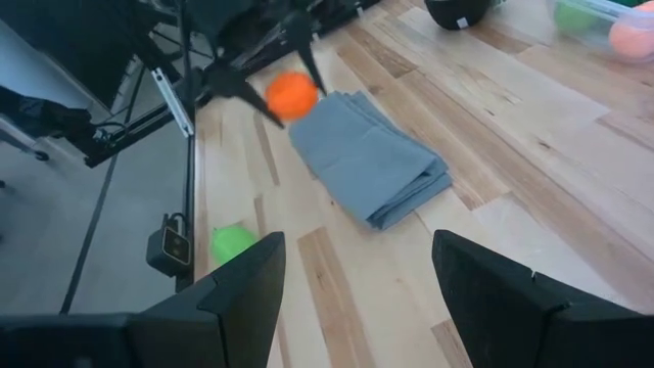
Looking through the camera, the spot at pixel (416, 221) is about 33.9 cm away.
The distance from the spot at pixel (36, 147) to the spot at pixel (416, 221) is 480.6 cm.
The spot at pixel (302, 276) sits 35.2 cm from the camera.
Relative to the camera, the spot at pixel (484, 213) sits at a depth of 31.6 cm.
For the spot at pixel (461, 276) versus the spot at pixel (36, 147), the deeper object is the spot at pixel (36, 147).
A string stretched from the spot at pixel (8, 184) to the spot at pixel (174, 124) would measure 427.1 cm.
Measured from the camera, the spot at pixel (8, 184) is 359.5 cm away.
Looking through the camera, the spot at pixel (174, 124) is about 72.4 cm away.
